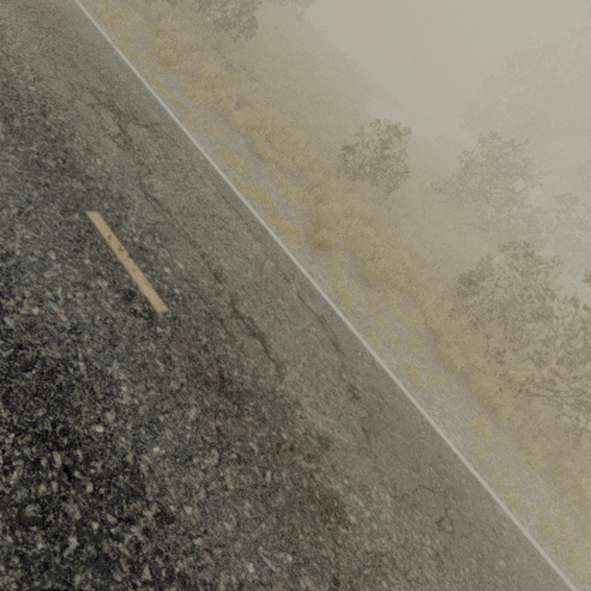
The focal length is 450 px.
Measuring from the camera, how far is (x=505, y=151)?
18.1 m

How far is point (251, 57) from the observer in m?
17.1

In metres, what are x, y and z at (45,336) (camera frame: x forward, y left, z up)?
(4.32, 2.51, -0.41)

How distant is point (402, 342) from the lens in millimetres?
9257

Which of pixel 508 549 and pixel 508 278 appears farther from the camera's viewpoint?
pixel 508 278

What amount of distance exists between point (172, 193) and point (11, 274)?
3381 mm

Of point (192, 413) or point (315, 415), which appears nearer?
point (192, 413)

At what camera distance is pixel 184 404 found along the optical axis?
477 centimetres

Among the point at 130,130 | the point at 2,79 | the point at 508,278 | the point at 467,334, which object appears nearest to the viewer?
the point at 2,79

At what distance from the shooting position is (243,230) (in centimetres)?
812

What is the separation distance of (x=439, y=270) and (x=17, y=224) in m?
11.1

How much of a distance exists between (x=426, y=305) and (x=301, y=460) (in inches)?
273

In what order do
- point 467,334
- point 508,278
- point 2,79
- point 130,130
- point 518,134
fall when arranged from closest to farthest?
point 2,79 → point 130,130 → point 467,334 → point 508,278 → point 518,134

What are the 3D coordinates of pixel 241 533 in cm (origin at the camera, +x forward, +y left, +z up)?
(420, 52, -230)

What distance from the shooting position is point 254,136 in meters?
12.1

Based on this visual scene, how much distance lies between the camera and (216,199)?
8.28 m

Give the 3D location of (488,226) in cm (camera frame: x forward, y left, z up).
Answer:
(1986, -800, 284)

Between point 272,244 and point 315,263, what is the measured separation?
1.27 metres

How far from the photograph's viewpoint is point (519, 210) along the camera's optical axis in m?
19.6

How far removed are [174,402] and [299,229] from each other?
5.84 metres

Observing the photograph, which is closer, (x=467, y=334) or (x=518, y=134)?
(x=467, y=334)

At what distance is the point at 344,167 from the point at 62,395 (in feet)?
38.5
